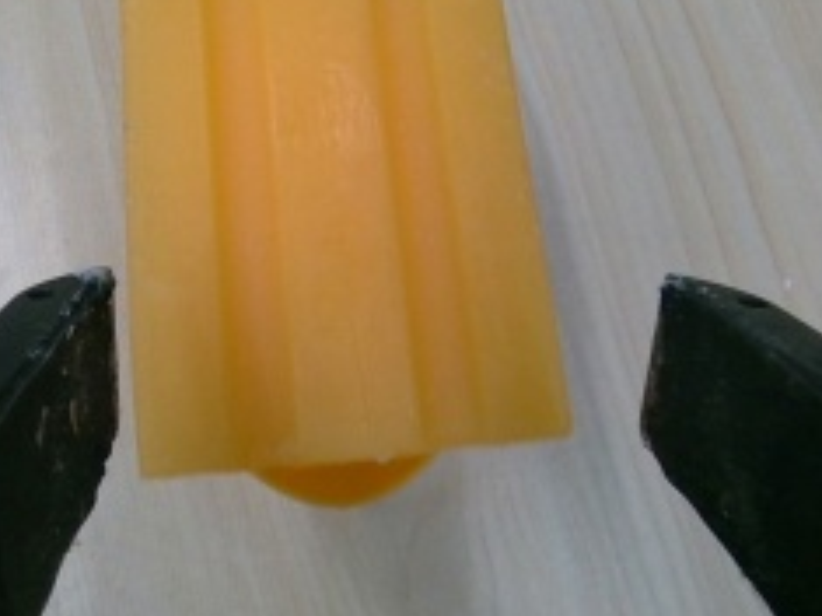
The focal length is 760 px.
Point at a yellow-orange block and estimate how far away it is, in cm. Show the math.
Pixel: (348, 334)
Edge pixels: (126, 202), (528, 188)
Apparent size = √((528 - 126)² + (202 - 188)²) = 402 px
Real size ≈ 6.9 cm
Distance from the camera = focal length · real size / apparent size = 760 · 6.9 / 402 = 13.0 cm
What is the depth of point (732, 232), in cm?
22.5
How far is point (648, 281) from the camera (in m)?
0.220
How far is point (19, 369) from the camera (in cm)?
7.2
